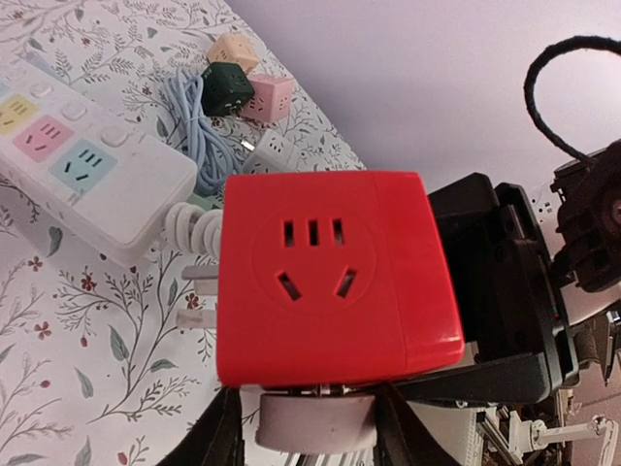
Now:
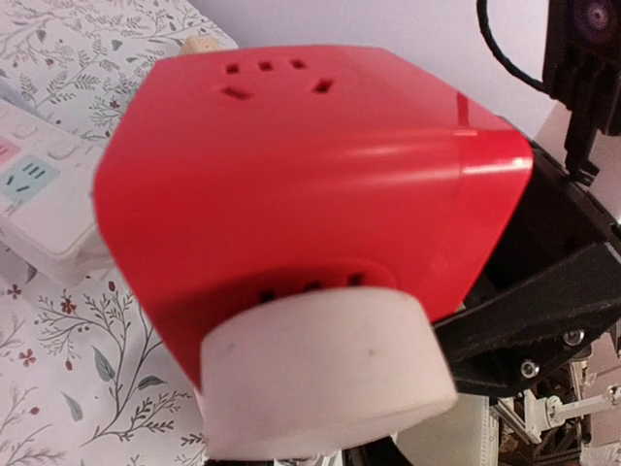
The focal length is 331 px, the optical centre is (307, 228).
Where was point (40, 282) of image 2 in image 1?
[63, 256]
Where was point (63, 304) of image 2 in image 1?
[84, 280]
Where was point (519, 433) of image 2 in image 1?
[502, 453]
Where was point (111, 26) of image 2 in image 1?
[147, 14]
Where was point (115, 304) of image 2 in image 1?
[135, 286]
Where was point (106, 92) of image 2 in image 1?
[139, 78]
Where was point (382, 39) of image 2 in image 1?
[408, 55]
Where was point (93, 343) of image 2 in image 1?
[110, 322]
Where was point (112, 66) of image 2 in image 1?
[146, 53]
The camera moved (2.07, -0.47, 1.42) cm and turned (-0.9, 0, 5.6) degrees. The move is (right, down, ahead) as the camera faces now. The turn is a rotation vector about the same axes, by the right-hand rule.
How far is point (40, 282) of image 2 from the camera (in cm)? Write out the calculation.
Match in image 1: (63, 256)
Lens distortion: too large to triangulate
Depth by eye: about 21.4 cm
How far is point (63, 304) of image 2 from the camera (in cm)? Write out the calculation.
Match in image 1: (84, 280)
Lens distortion: too large to triangulate
Depth by eye: about 22.2 cm
